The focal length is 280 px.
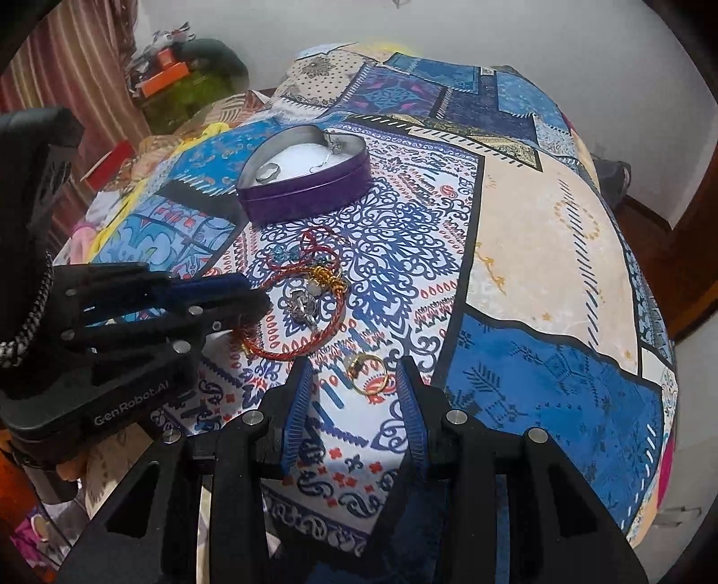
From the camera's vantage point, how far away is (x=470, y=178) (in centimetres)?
21.7

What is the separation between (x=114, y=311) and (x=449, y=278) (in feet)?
0.62

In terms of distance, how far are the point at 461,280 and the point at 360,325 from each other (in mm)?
67

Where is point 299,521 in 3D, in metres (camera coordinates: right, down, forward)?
(-0.018, 0.079, 0.073)

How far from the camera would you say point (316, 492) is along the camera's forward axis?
0.268ft

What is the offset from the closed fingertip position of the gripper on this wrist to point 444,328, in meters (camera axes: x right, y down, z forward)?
(0.045, -0.021, 0.002)

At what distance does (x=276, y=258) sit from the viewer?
0.17 m

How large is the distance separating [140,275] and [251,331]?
73 millimetres

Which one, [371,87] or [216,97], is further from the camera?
[216,97]

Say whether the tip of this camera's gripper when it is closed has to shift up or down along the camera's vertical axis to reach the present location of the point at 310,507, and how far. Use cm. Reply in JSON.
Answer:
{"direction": "down", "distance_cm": 3.8}

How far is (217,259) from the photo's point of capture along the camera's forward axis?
190mm

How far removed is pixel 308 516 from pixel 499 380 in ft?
0.32

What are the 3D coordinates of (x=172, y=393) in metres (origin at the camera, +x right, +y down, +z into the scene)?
(-0.060, 0.033, 0.076)

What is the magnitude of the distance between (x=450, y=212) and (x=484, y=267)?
0.06 m

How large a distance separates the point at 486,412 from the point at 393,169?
0.672 feet

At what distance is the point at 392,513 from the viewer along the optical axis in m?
0.07

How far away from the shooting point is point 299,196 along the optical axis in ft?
0.58

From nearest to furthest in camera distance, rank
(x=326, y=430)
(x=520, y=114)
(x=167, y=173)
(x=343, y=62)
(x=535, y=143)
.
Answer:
(x=326, y=430), (x=167, y=173), (x=535, y=143), (x=520, y=114), (x=343, y=62)

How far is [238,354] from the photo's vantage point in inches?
5.22

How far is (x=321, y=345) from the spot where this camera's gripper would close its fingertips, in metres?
0.02

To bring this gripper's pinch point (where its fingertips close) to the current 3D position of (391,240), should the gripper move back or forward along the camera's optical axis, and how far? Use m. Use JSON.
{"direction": "forward", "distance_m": 0.042}

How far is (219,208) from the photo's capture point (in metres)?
0.21

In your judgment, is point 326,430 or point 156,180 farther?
point 156,180

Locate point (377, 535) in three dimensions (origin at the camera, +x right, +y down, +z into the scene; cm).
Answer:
(0.9, 7.9, 6.7)

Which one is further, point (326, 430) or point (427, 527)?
point (326, 430)

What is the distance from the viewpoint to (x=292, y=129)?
0.713 ft

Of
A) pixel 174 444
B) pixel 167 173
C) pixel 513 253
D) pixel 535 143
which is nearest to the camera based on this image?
pixel 174 444
